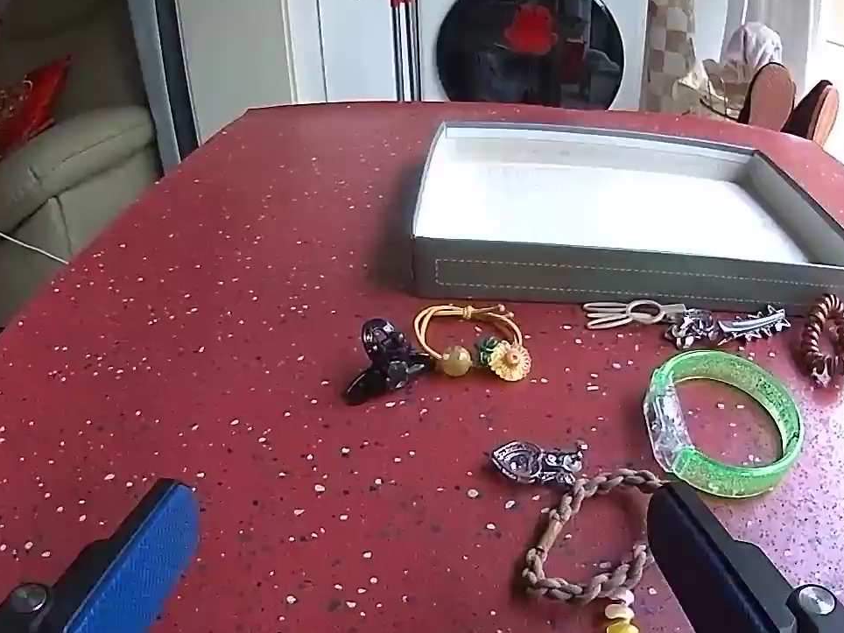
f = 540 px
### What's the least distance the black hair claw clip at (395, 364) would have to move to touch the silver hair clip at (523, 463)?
roughly 53 millimeters

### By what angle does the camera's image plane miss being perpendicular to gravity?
roughly 53 deg

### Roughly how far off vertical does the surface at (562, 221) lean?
roughly 88 deg

